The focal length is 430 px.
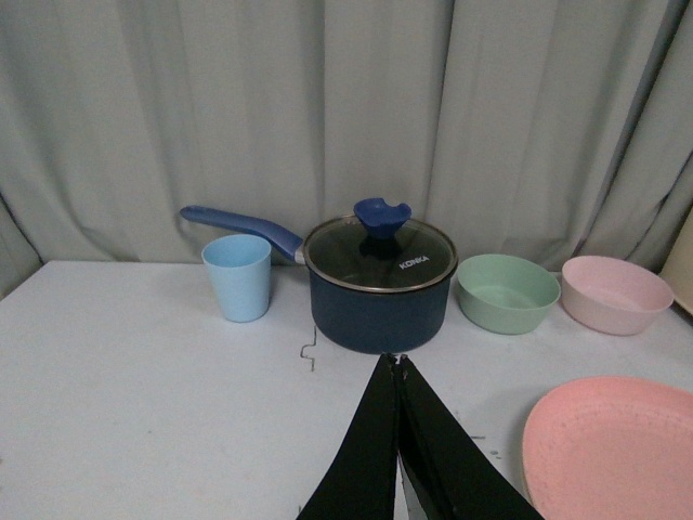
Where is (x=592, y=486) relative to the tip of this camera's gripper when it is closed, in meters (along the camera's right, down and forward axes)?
(0.180, 0.148, 0.226)

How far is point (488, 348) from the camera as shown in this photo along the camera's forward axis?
48.0 centimetres

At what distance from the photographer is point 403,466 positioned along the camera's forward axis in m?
0.085

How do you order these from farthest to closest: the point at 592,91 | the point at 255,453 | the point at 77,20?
the point at 592,91
the point at 77,20
the point at 255,453

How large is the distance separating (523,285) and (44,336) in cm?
57.6

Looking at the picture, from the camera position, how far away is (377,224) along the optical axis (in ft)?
1.437

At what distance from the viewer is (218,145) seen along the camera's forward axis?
48.9 centimetres

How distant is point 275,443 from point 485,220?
36.2 cm

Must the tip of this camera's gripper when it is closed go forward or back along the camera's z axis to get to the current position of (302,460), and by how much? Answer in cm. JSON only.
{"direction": "forward", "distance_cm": 25.5}

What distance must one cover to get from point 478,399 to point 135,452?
0.311 metres

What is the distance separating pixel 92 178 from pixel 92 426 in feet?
0.978

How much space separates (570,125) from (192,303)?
49.6cm

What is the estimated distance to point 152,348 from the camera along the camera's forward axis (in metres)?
0.473

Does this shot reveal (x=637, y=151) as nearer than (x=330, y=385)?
No

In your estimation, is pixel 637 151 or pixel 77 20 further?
pixel 637 151

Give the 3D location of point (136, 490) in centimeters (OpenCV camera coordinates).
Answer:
(-16.3, 17.5, 33.4)

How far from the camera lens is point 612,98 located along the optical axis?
0.454 m

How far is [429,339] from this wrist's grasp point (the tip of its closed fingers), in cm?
39.7

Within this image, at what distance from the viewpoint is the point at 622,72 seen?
43.9 centimetres

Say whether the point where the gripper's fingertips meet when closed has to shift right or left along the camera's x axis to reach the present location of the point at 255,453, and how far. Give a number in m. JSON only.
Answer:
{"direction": "left", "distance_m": 0.086}

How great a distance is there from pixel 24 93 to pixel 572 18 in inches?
22.69

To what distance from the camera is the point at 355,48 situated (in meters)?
0.424

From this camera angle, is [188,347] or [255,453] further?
[188,347]

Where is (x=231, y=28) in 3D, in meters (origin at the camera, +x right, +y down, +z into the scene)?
(-0.113, -0.232, 0.419)

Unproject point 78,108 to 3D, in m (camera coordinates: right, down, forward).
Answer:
(-0.296, -0.174, 0.473)

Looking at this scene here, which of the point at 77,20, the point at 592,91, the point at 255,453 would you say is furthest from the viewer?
the point at 592,91

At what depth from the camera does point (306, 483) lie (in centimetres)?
33.9
